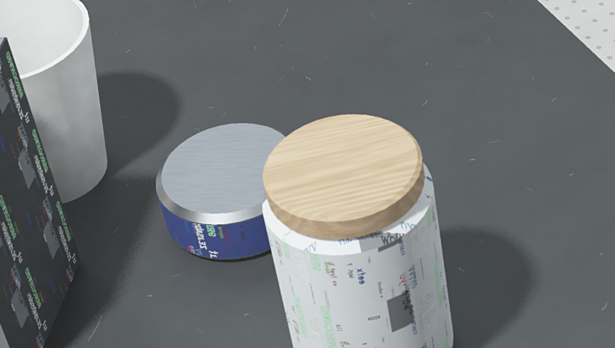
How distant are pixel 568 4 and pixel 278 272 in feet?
6.301

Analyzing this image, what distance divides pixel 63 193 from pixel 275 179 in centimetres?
24.3

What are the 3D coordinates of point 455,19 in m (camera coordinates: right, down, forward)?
(0.095, -0.099, 1.075)

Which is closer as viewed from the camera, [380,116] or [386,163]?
[386,163]

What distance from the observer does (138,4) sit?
3.747 feet

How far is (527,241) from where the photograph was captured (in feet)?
3.000

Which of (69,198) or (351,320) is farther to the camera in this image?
(69,198)

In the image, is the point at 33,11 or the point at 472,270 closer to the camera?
the point at 472,270

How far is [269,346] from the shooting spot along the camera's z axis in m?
0.884

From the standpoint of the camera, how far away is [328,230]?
2.508 ft

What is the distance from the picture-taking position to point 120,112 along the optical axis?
1055 millimetres

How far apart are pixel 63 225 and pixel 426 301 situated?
230 millimetres

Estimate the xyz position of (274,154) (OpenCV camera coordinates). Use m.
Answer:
(-0.016, -0.009, 0.798)

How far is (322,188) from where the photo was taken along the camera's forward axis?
77.5 centimetres

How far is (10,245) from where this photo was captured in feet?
2.834

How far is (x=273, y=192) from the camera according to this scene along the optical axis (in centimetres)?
77.8
